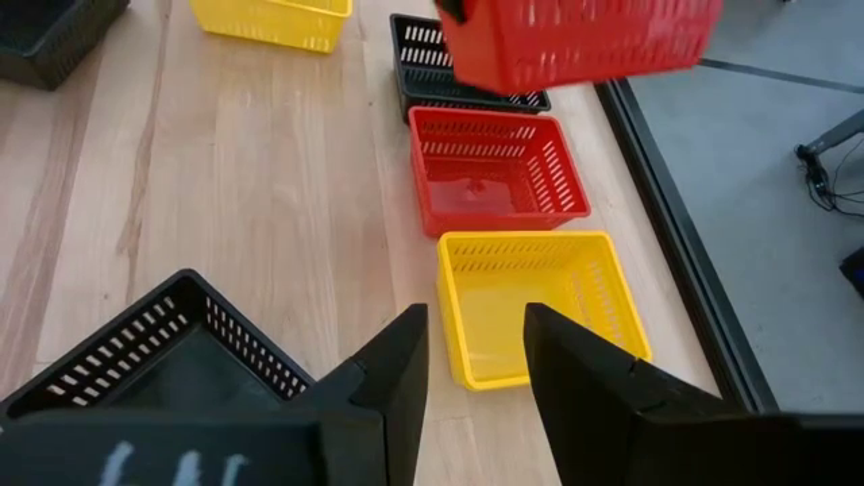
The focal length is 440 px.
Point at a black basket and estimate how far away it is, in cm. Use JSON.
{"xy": [51, 29], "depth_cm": 31.9}
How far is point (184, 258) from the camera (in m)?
0.32
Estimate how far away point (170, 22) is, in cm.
41.4
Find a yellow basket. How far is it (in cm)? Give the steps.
Pixel: (299, 24)
Edge pixels: (201, 26), (340, 26)
Apparent span = 340 - 201 = 139 px
Real span ~ 13.0 cm
Distance from the camera = focal length * real span / apparent span = 440 * 13.0 / 139 = 41.2 cm
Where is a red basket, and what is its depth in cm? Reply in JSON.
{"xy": [527, 45], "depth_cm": 22.0}
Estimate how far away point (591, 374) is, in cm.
7.0
